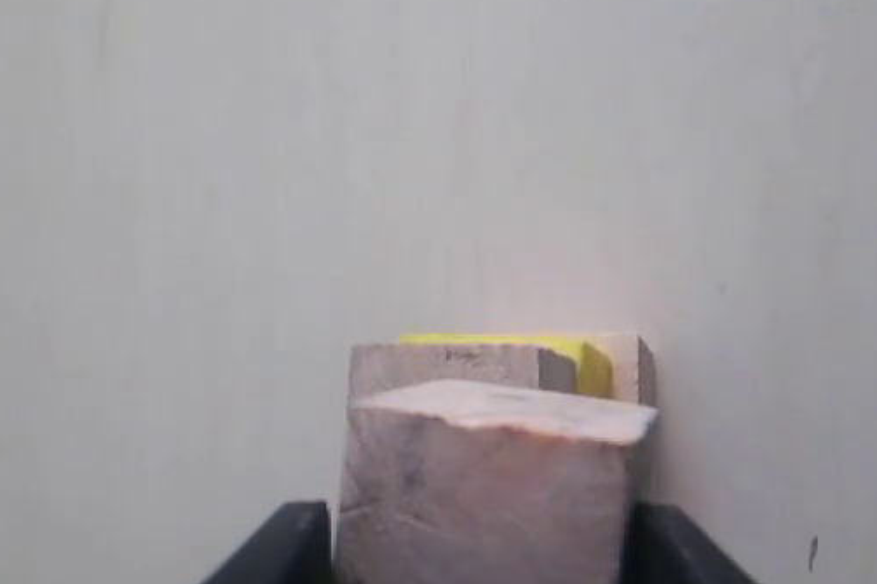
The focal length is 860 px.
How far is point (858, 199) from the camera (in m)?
0.37
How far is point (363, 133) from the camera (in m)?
0.43
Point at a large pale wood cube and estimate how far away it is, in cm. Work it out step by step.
Position in the image: (489, 492)
Edge pixels: (338, 526), (618, 573)
Apparent size = √((618 − 338)² + (573 − 526)²) = 284 px
True size ≈ 3.7 cm
Distance = focal length × true size ÷ apparent size = 860 × 3.7 ÷ 284 = 11.2 cm
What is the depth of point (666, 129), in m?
0.39
